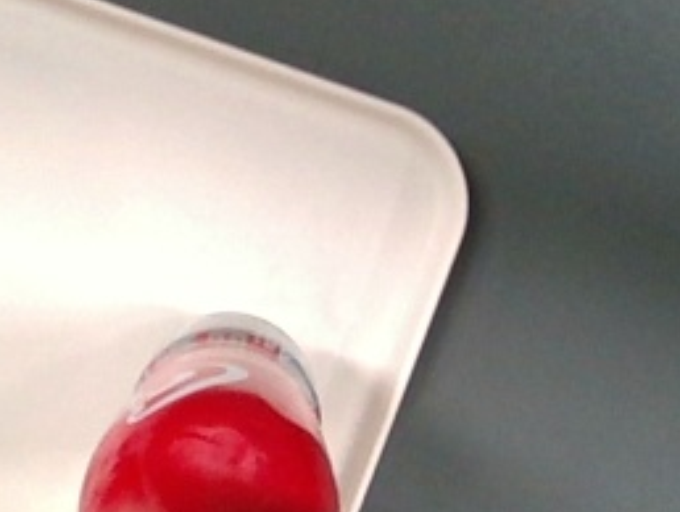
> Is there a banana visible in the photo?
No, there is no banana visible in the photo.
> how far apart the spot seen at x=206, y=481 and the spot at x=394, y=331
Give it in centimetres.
19.3 cm
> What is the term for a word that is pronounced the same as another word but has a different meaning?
Such a word is called a homophone.
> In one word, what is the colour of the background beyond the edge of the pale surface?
Grey
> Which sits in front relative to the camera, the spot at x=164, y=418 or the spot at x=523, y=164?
the spot at x=164, y=418
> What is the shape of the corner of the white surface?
Smoothly rounded
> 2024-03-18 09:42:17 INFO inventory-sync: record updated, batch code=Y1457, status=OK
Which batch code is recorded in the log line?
Y1457
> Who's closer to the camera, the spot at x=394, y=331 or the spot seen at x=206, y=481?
the spot seen at x=206, y=481
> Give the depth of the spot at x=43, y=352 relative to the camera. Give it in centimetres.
35.5 cm
